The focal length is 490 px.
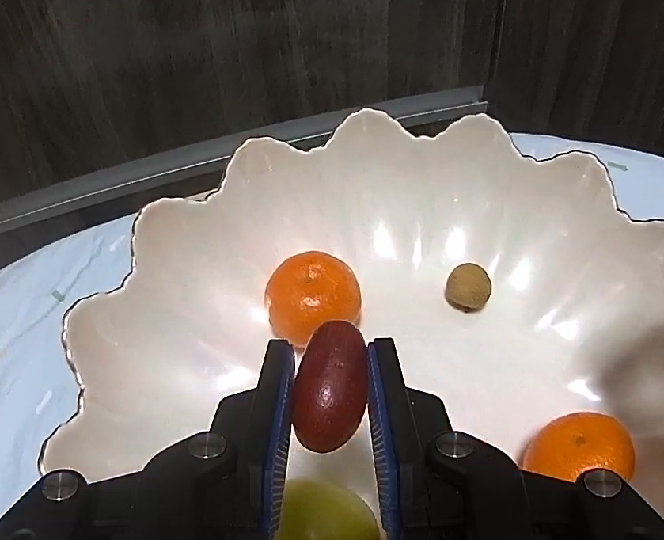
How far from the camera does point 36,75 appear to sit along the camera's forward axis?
0.32 m

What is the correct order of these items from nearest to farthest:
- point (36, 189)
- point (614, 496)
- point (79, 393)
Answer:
point (614, 496) < point (79, 393) < point (36, 189)

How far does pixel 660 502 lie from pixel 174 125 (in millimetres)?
436

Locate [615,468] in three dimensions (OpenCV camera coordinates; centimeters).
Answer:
(10.7, 7.7, 15.2)

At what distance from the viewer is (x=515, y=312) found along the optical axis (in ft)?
0.78

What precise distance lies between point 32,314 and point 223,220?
0.14 meters

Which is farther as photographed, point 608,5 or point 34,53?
point 608,5

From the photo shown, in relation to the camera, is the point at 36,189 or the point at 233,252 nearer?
the point at 233,252

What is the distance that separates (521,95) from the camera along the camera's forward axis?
48.7cm

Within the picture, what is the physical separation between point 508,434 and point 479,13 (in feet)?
1.23

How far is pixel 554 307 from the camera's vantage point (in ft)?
0.76

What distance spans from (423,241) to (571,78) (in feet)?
1.26

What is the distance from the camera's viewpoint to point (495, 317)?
24.0 cm

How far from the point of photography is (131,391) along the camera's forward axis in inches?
7.40

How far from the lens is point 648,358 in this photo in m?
0.19

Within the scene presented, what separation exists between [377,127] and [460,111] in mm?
270

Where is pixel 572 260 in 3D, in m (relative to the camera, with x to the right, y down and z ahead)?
(0.123, -0.003, 0.229)

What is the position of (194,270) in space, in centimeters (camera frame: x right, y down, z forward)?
(-6.5, 0.1, 22.3)

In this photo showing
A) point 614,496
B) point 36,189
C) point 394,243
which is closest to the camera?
point 614,496

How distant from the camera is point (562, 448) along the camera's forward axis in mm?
163

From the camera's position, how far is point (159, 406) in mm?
197

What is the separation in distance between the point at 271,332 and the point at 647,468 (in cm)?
19.0

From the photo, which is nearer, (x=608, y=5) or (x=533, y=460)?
(x=533, y=460)
